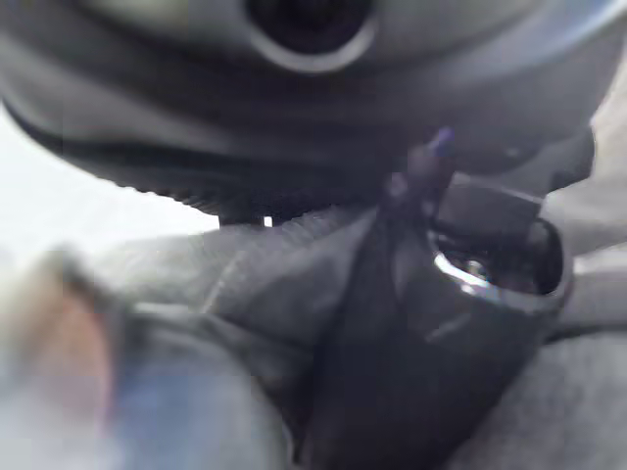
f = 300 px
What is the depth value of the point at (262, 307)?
Approximately 0.056 metres.
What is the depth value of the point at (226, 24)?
Approximately 0.035 metres.
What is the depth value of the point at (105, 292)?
Approximately 0.054 metres.
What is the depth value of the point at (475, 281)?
Approximately 0.074 metres.
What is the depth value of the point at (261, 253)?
Approximately 0.072 metres.
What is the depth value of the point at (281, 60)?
Approximately 0.047 metres.
